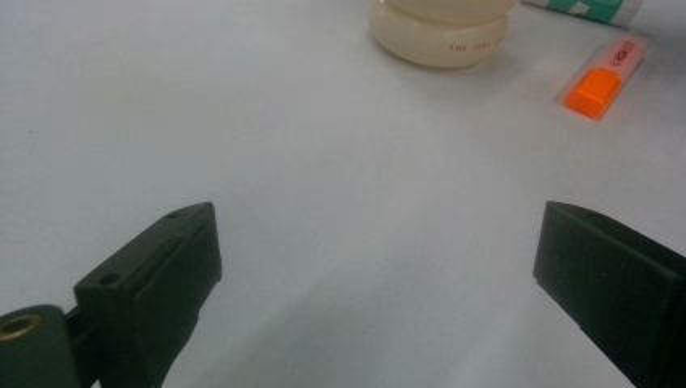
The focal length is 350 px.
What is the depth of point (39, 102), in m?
0.20
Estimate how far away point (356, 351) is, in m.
0.13
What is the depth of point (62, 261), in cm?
14.2
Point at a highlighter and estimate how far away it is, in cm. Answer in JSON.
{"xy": [589, 97], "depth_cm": 22.2}
